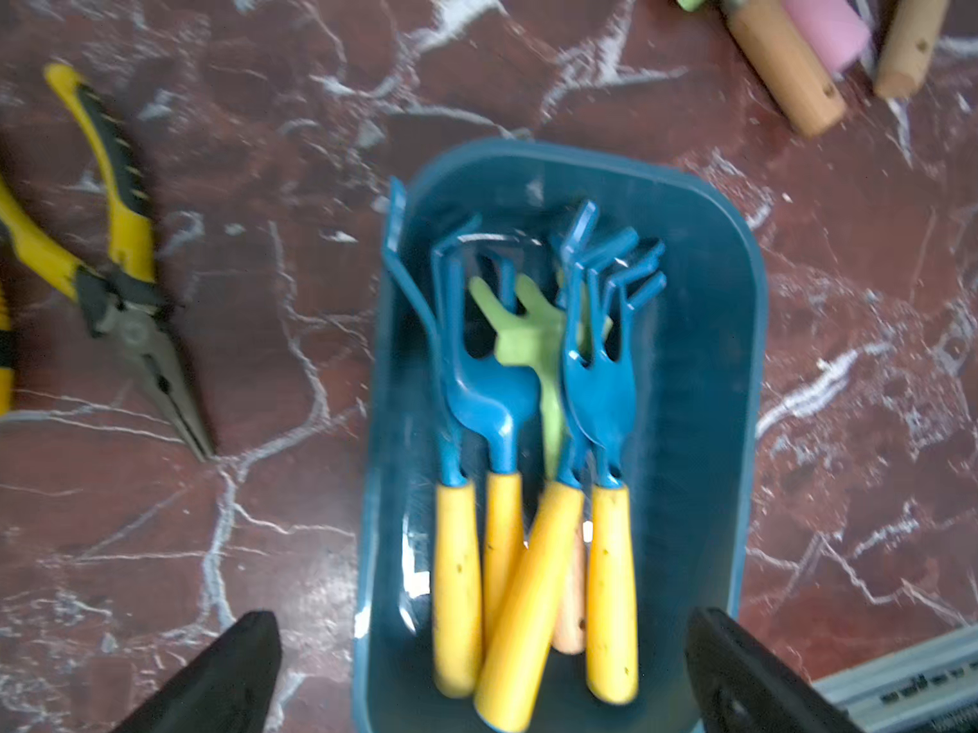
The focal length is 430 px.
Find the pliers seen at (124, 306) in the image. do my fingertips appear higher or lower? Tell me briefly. The fingertips are lower in the image.
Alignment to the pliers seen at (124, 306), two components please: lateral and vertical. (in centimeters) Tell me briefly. The move is 15.6 cm left and 3.1 cm up.
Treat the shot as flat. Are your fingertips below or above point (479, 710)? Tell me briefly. In the shot, the fingertips are above point (479, 710).
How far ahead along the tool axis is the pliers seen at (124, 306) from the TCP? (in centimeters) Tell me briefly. Around 12.1 cm forward.
